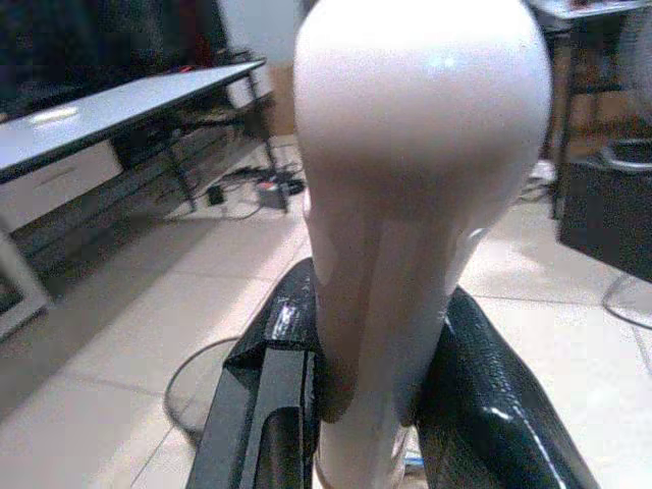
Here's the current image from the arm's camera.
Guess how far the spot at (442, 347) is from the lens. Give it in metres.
0.062 metres

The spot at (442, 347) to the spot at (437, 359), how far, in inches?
0.1 inches

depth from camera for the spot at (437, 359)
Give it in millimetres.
64 millimetres

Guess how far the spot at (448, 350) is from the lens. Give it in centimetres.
6.0 centimetres

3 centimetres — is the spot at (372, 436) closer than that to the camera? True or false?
False

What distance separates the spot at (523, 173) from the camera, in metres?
0.063 metres

